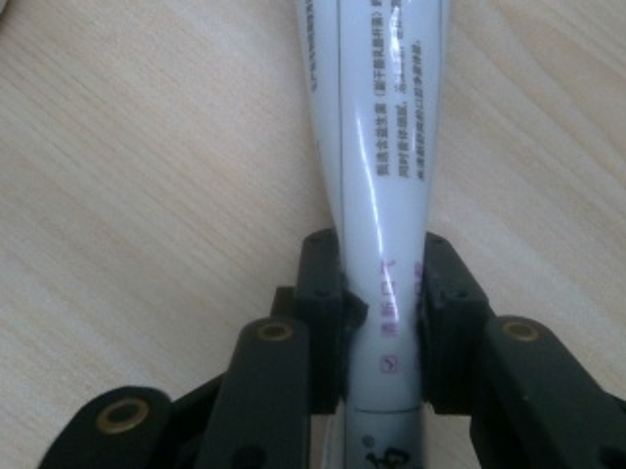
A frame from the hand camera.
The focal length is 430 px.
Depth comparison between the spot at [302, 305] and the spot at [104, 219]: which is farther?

the spot at [104, 219]

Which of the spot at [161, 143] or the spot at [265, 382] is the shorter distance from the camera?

the spot at [265, 382]

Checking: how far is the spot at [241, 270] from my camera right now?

approximately 4.4 inches

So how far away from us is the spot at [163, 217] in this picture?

approximately 4.4 inches

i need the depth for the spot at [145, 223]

approximately 4.4 inches

